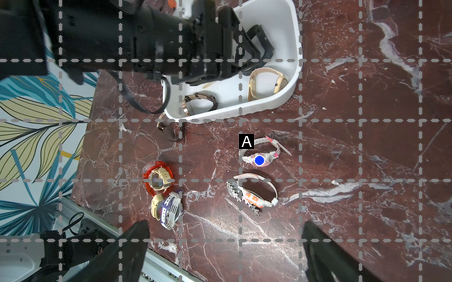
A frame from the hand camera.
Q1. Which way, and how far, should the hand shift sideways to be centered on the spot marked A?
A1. right: 5.8 cm

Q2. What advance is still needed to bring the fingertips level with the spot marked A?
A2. approx. 15.1 cm

